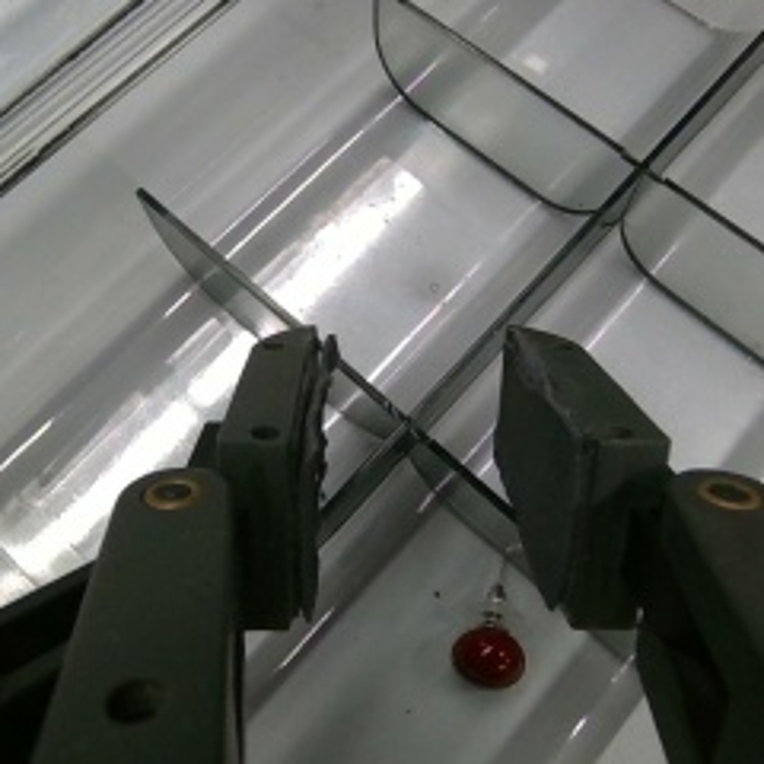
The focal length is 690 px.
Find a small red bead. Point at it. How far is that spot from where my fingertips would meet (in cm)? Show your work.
Where the fingertips would meet: at (424, 394), depth ≈ 11.2 cm
Small red bead: at (488, 650), depth ≈ 10.4 cm
Forward = object depth - fingertip depth = 10.4 - 11.2 = -0.8 cm
Right of the fingertips ≈ 0.9 cm
Down from the fingertips ≈ 3.9 cm
Distance = sqrt(forward^2 + right^2 + down^2) = sqrt((-0.8)^2 + 0.9^2 + 3.9^2) = 4.1 cm
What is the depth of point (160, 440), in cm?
12.7
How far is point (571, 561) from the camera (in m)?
0.065
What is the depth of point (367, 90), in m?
0.150
